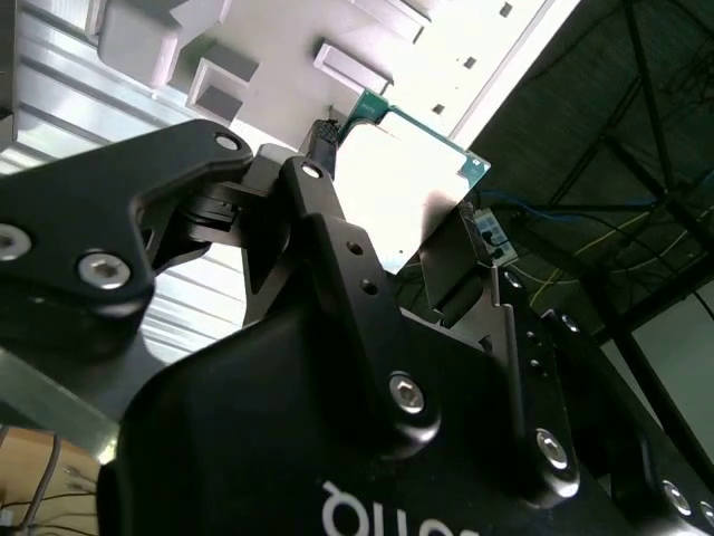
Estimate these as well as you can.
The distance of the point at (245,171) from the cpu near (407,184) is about 57 millimeters.
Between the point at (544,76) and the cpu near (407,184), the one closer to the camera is the cpu near (407,184).
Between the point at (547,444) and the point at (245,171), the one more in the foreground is the point at (547,444).
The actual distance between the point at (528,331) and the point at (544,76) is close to 1198 millimeters.
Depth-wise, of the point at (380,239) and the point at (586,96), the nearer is the point at (380,239).
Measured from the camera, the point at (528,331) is 103 millimeters away.
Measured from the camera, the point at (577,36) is 1043 millimeters away.
